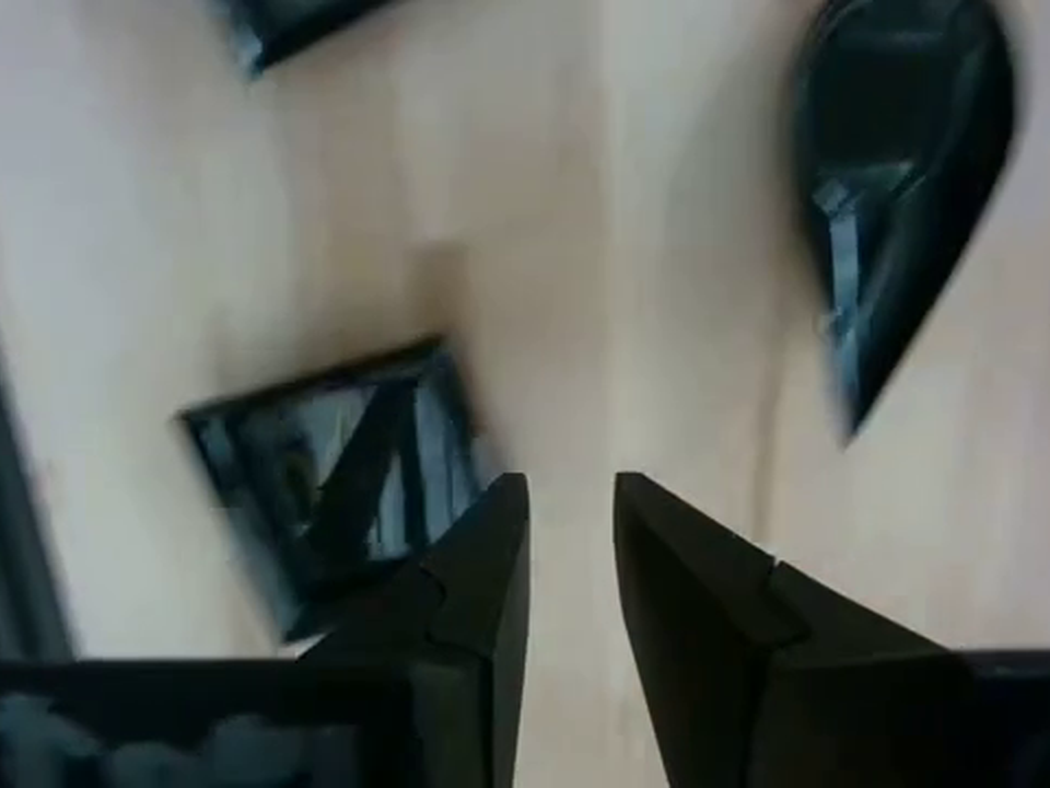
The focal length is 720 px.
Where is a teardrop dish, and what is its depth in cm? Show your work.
Position in the image: (900, 187)
Endpoints: (799, 218), (978, 218)
Size in the image = 978 - 799 = 179 px
Actual size ~ 3.6 cm
Distance from the camera = focal length * actual size / size in the image = 720 * 3.6 / 179 = 14.5 cm
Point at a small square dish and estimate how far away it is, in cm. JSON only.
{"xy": [337, 482], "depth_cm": 16.6}
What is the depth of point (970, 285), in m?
0.16
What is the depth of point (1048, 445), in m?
0.18
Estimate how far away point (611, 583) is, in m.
0.18
